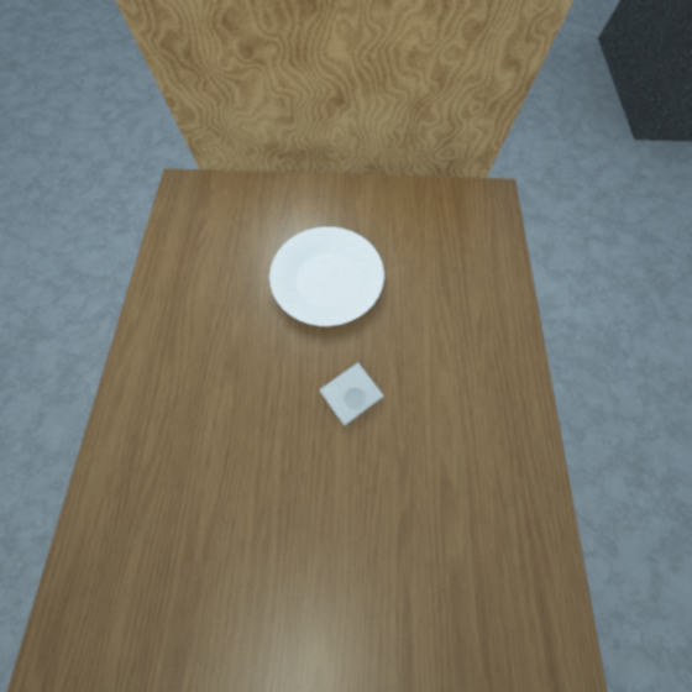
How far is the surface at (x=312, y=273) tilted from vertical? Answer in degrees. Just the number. 90
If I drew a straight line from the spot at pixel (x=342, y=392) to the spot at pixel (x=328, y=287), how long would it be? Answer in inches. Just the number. 6
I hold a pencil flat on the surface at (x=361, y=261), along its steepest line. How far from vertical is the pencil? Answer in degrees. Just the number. 64
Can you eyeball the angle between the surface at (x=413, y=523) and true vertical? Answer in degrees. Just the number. 90
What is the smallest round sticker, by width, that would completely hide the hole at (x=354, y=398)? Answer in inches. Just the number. 1
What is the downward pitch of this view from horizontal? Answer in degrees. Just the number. 70
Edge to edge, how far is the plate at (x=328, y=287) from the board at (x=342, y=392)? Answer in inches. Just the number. 2
